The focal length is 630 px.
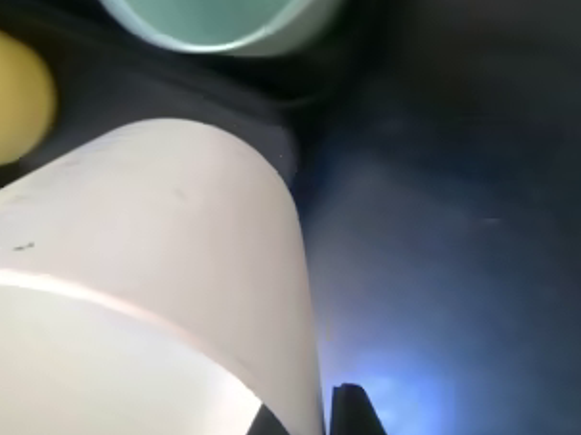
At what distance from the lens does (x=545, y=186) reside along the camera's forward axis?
23.7cm

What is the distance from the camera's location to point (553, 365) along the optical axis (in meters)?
0.243

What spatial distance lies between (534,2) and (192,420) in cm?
19.6

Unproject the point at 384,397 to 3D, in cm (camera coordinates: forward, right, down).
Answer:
(25.9, 3.9, 7.4)

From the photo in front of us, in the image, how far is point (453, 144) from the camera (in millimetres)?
243

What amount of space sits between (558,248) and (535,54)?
0.246ft

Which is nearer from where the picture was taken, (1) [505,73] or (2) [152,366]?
(2) [152,366]

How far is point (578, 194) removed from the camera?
23.5 cm

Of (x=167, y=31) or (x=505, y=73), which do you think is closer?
(x=167, y=31)

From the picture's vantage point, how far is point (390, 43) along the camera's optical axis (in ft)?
0.801

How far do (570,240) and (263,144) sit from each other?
12.7cm

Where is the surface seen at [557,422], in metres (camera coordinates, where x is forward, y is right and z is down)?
(0.244, 0.105, 0.081)

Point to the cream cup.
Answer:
[96,328]

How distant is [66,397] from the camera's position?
0.121m

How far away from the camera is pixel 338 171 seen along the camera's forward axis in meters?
0.254

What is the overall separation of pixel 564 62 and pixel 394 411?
0.154 metres

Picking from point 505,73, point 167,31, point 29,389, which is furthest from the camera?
point 505,73

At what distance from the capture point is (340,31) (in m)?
0.247
